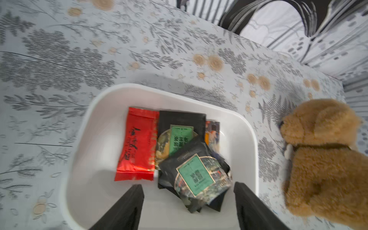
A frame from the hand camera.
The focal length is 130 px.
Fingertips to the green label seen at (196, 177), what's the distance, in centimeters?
About 10.9 centimeters
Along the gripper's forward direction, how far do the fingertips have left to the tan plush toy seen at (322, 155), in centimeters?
About 12.9 centimeters
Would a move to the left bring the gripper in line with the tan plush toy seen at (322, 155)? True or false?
False
